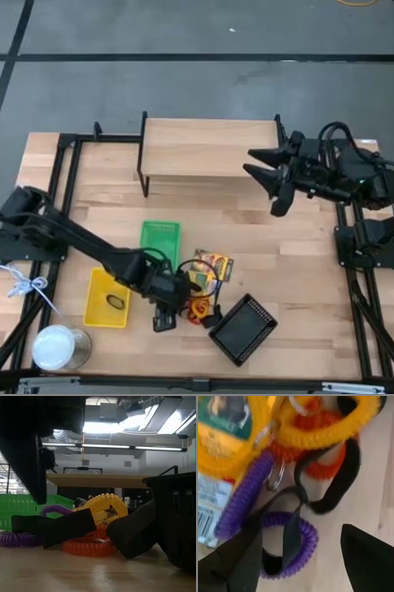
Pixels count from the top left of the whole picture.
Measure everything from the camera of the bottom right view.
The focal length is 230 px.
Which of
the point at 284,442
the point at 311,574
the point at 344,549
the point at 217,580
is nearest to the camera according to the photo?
the point at 217,580

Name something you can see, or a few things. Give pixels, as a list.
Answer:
- black strap [336,483]

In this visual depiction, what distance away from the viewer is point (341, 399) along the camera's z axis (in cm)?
14.6

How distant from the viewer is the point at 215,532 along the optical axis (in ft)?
0.413

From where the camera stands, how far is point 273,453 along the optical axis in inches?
5.28

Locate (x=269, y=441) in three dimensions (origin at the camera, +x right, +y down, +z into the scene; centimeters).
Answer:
(-1.4, -2.8, 12.1)

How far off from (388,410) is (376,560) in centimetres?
15.6

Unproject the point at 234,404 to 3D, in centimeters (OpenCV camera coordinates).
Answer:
(-3.1, -4.5, 11.2)

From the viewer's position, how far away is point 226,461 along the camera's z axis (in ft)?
0.379

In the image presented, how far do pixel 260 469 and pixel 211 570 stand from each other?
0.073 meters

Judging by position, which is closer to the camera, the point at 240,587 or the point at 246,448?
the point at 240,587

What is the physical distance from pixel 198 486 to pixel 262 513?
42 millimetres

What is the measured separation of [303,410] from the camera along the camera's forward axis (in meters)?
0.133

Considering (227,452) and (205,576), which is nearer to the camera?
(205,576)

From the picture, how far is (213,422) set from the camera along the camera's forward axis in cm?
11.2

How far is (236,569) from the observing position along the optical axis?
64mm

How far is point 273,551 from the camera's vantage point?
154 millimetres
